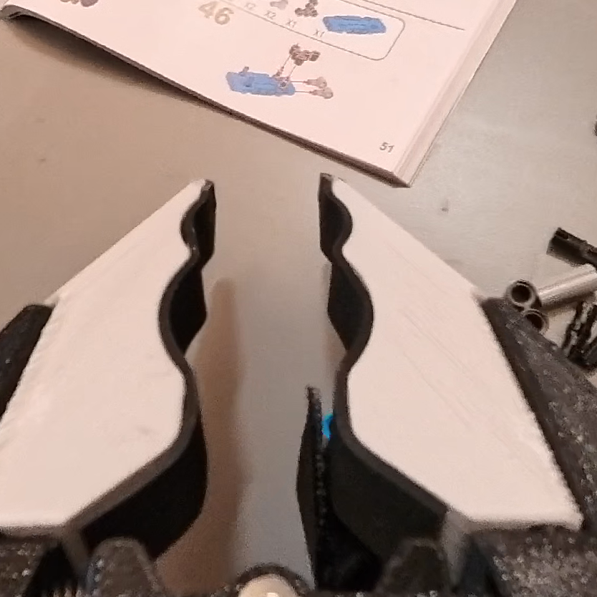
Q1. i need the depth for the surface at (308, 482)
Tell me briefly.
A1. Its depth is about 6.0 inches.

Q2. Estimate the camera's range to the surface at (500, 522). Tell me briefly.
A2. The depth is 2.6 inches.

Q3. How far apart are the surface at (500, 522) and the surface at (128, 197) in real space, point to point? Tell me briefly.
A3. approx 6.2 inches

